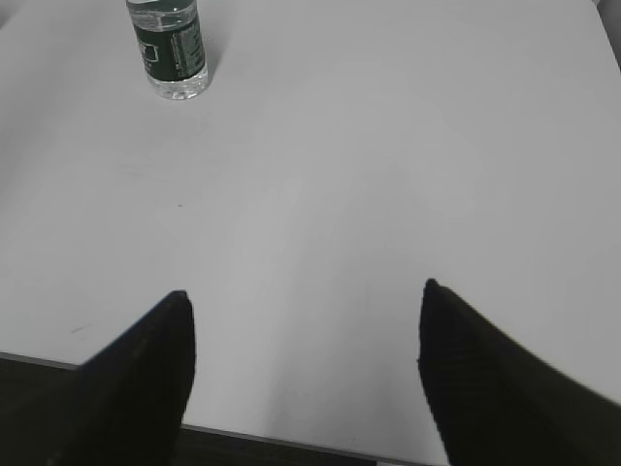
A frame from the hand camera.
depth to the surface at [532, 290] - 380 mm
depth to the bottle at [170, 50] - 413 mm
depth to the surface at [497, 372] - 80 mm
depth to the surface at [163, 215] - 402 mm
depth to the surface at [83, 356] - 333 mm
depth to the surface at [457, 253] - 395 mm
